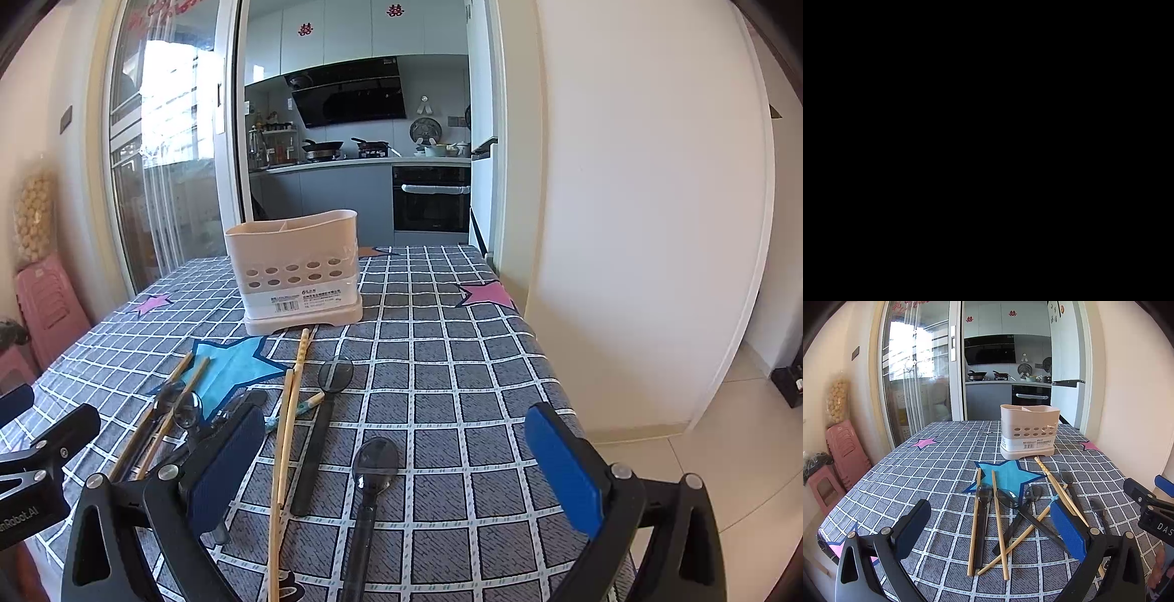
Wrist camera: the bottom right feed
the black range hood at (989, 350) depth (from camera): 1.939m
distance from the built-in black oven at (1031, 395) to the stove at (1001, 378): 0.603m
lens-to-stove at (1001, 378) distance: 2.040m
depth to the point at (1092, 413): 0.507m
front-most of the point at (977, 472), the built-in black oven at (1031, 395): the point at (977, 472)
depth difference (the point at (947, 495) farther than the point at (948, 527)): 0.064m
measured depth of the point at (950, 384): 0.662m
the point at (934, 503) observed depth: 0.239m
